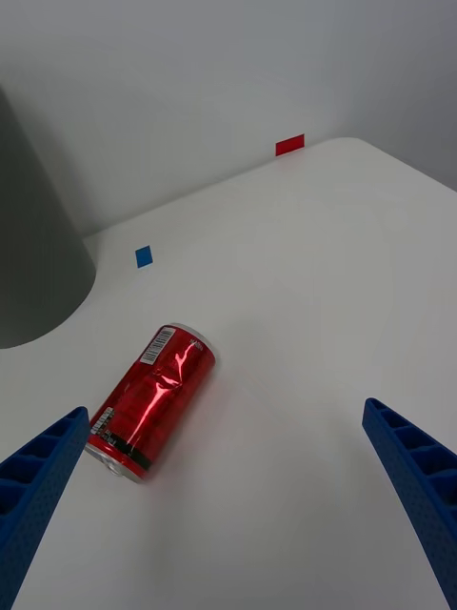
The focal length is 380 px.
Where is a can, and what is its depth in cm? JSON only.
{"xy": [142, 414], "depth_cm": 24.1}
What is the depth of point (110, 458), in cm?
22.7
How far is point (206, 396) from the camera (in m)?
0.293
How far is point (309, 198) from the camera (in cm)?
44.3
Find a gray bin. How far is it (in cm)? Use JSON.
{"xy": [43, 270], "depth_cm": 36.2}
